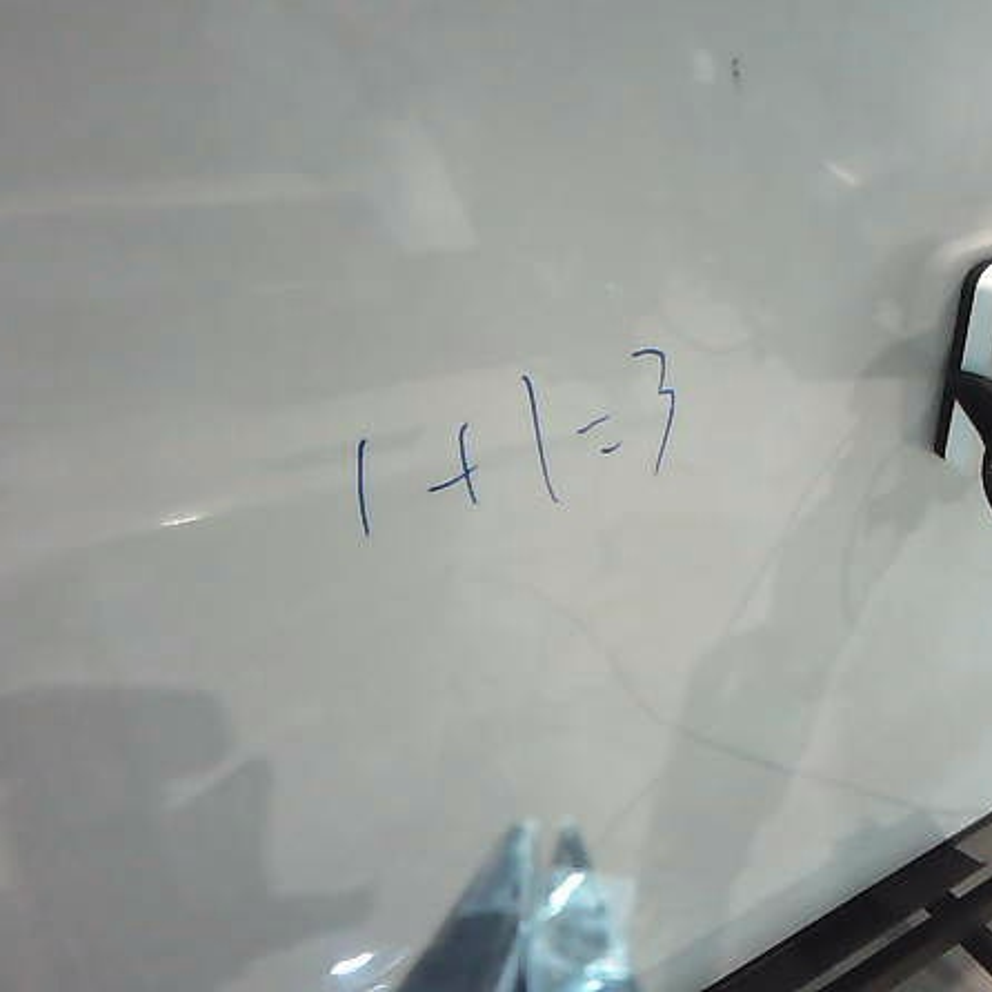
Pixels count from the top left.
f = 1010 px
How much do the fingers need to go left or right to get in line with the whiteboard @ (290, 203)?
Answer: left by 10.4 centimeters
